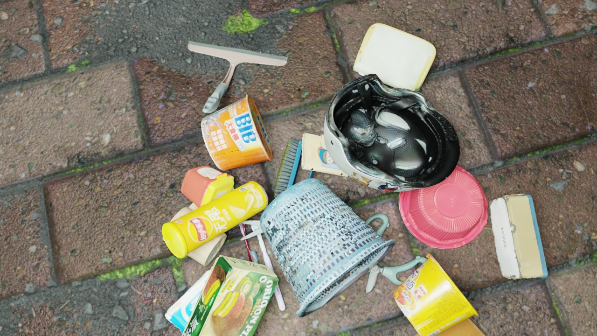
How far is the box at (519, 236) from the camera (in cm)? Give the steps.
Edge pixels: (508, 195), (525, 278)
Real size parallel to the image plane ~ 17.5 cm
Size in the image = sqrt((525 - 508)**2 + (278 - 195)**2) = 85 px
Focal length ~ 430 px
Distance = focal length * real size / size in the image = 430 * 17.5 / 85 = 88.5 cm
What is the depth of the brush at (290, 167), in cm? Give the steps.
Edge pixels: (293, 138), (276, 197)
Real size parallel to the image plane ~ 13.2 cm
Size in the image = sqrt((293 - 276)**2 + (197 - 138)**2) = 61 px
Distance = focal length * real size / size in the image = 430 * 13.2 / 61 = 93.0 cm
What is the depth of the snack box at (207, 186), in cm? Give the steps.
Edge pixels: (186, 196), (230, 174)
Real size parallel to the image plane ~ 10.5 cm
Size in the image = sqrt((230 - 186)**2 + (196 - 174)**2) = 49 px
Distance = focal length * real size / size in the image = 430 * 10.5 / 49 = 92.1 cm
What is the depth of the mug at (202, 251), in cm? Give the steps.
Edge pixels: (175, 214), (216, 255)
Real size parallel to the image plane ~ 12.1 cm
Size in the image = sqrt((216 - 175)**2 + (255 - 214)**2) = 58 px
Distance = focal length * real size / size in the image = 430 * 12.1 / 58 = 89.7 cm
